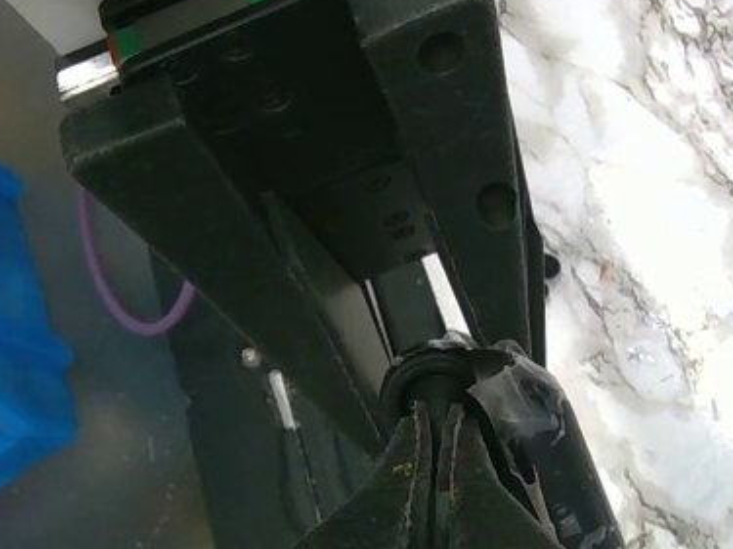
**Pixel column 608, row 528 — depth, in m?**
Estimated at 0.140 metres.

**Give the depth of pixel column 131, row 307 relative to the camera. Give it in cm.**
About 49.8 centimetres.

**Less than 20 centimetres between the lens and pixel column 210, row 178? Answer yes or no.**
yes

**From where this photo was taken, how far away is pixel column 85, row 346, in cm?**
The camera is 50.0 centimetres from pixel column 85, row 346.

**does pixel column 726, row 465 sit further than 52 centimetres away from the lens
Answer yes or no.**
no

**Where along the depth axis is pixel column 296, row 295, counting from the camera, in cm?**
It's about 15.1 centimetres away.

